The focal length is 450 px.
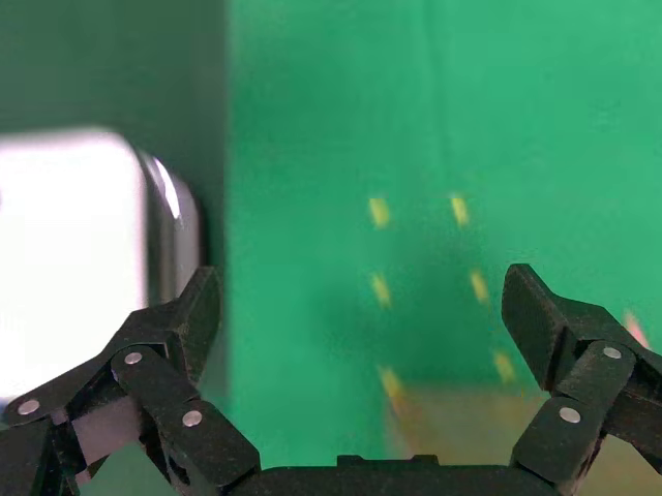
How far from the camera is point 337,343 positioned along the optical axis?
33.7 cm

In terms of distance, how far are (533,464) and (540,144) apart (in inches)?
12.36

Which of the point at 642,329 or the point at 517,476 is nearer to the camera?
the point at 517,476

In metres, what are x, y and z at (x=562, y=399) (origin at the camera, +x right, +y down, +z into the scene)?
(0.043, 0.028, 0.083)

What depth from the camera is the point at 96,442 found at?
0.306ft

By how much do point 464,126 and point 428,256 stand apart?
4.13 inches

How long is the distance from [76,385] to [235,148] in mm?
303

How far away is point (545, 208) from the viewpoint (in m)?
0.328

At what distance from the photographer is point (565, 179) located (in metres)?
0.329

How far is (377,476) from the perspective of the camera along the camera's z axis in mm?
68

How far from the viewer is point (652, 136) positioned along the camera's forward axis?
1.063 feet

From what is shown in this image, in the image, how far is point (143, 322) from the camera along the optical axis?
113 mm

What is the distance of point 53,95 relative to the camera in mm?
407

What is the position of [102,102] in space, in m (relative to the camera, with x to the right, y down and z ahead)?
(-0.201, -0.128, 0.398)

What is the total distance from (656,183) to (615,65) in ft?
0.308

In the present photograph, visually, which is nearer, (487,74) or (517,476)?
(517,476)

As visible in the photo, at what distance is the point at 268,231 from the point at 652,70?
12.29 inches

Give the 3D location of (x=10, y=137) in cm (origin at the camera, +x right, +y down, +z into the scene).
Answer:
(-28.9, -9.9, 40.7)

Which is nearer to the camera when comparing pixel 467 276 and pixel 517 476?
pixel 517 476

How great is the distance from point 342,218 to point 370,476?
11.34 inches

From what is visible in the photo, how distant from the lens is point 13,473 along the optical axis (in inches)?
2.82
